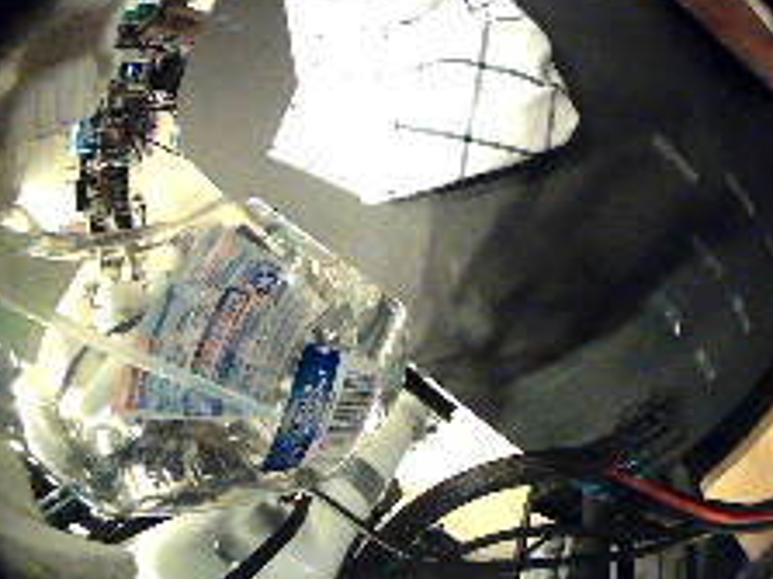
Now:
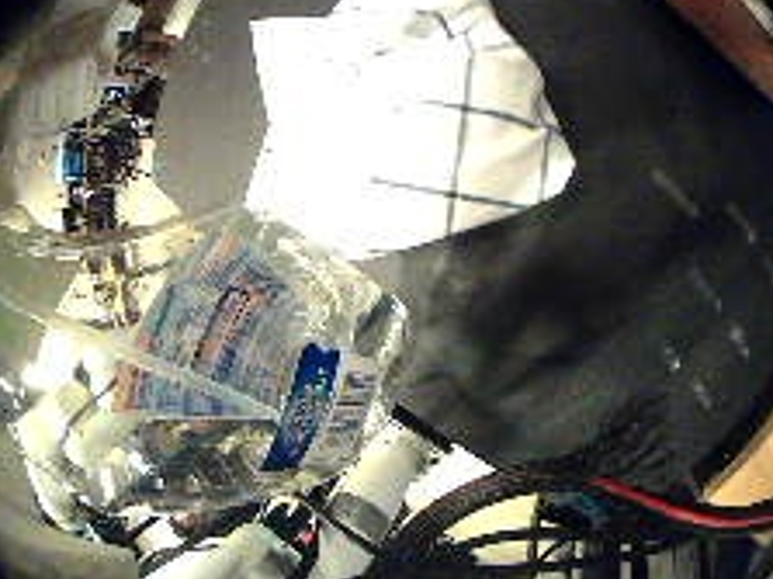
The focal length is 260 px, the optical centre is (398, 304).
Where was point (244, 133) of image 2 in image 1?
[271, 95]
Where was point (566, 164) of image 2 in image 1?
[571, 118]
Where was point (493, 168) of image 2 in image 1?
[504, 118]
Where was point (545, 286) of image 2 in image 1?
[552, 236]
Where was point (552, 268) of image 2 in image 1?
[559, 219]
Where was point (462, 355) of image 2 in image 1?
[470, 304]
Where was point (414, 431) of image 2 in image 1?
[414, 395]
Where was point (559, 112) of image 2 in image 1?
[565, 77]
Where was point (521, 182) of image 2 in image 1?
[530, 130]
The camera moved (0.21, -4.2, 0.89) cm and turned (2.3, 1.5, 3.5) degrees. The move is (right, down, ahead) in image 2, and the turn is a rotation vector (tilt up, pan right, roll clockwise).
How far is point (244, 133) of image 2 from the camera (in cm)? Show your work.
Match in image 1: (271, 95)
Lens distortion: too large to triangulate
Depth by eye ≈ 27.6 cm
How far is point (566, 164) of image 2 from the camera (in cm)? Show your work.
Match in image 1: (571, 118)
Lens distortion: too large to triangulate
Depth by eye ≈ 13.3 cm
